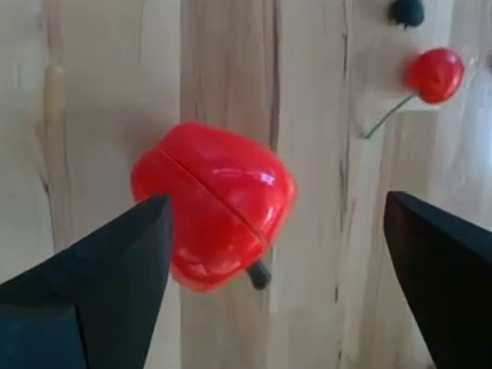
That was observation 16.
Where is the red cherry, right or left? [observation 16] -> right
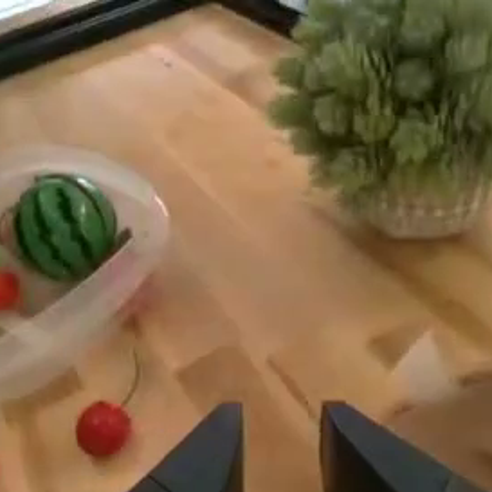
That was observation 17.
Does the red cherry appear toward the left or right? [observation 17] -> left
